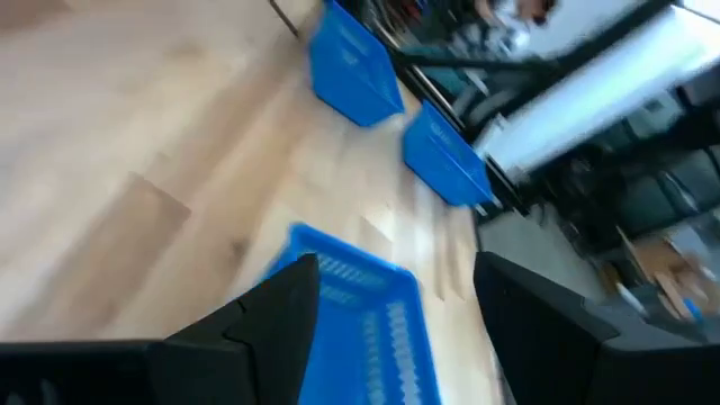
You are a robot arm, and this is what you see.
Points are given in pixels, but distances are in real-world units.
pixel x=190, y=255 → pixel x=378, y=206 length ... 24 centimeters
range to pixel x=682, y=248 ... 307 centimeters
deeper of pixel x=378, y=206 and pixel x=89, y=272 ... Pixel x=378, y=206
